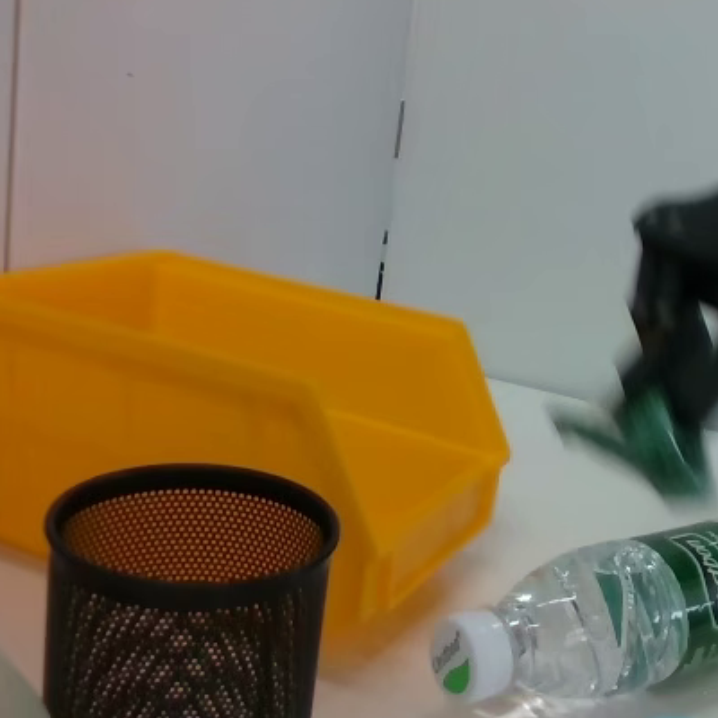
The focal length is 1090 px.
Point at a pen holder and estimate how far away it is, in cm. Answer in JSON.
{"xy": [189, 621], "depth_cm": 29.2}
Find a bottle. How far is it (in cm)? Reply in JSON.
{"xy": [620, 609], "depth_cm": 42.8}
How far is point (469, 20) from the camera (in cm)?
83.2
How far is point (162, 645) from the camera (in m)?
0.294
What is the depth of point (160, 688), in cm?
30.0
